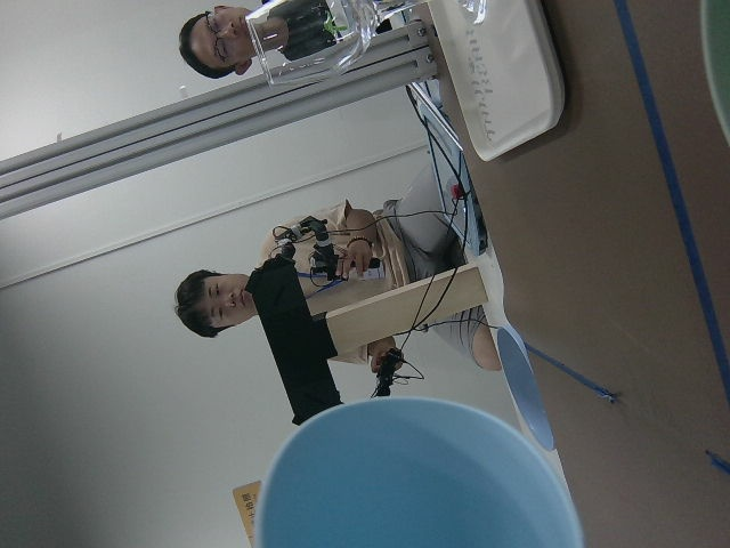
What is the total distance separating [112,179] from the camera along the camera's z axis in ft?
2.175

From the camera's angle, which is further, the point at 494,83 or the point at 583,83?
the point at 494,83

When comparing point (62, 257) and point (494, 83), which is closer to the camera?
point (494, 83)

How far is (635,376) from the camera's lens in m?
0.414

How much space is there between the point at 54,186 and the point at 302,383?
30.80 inches

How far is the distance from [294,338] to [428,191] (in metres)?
0.561

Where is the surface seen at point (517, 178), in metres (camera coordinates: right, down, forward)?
(0.150, -0.097, 0.524)

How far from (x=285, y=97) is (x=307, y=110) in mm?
30

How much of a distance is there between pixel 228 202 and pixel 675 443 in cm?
239.8

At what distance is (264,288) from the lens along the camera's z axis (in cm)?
128.3

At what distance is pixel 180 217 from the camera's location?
2.557 metres

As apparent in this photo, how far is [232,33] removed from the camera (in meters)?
1.608

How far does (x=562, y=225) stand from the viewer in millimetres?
454

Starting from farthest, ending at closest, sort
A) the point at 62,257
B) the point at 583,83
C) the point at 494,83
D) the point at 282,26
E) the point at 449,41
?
the point at 62,257
the point at 449,41
the point at 494,83
the point at 282,26
the point at 583,83

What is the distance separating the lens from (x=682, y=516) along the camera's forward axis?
1.362 ft

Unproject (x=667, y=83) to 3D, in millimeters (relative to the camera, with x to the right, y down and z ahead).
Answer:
(153, -98, 268)

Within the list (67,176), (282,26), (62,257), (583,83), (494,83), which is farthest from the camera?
(62,257)

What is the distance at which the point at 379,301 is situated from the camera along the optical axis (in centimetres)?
130.0

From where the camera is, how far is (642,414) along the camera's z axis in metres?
0.424

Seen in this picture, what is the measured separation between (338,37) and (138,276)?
7.812 ft

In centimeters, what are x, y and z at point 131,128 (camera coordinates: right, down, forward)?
(-28.7, -18.2, 65.0)

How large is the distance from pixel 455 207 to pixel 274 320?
1.704 ft

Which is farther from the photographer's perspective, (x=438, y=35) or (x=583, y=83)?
(x=438, y=35)
